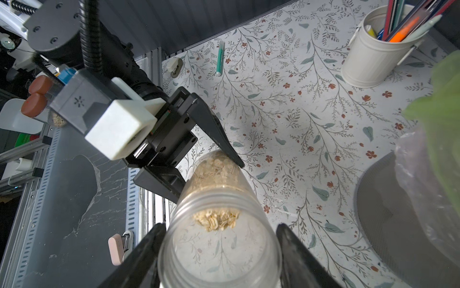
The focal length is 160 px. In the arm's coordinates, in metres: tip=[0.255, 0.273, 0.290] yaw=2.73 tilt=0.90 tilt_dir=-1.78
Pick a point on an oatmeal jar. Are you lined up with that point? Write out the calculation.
Oatmeal jar: pixel (208, 252)
Where the gripper would land if it went straight down: (223, 233)
Error right in the picture ~ -0.007 m
Error up in the picture ~ -0.009 m
Picture right, in the arm's axes = (cos(yaw), sin(yaw)) = (cos(2.73), sin(2.73)) = (-0.916, 0.400)
Picture up, in the arm's axes = (-sin(yaw), cos(yaw)) = (-0.400, -0.916)
Move = error right * picture right + error up * picture up = -0.007 * (-0.916, 0.400) + (-0.009) * (-0.400, -0.916) = (0.010, 0.005) m
Goal = tip + move = (0.255, 0.273) + (0.010, 0.005) = (0.265, 0.278) m
Distance to move = sqrt(0.010**2 + 0.005**2) = 0.011 m
Lined up (within 0.02 m)? 0.011 < 0.02, so yes
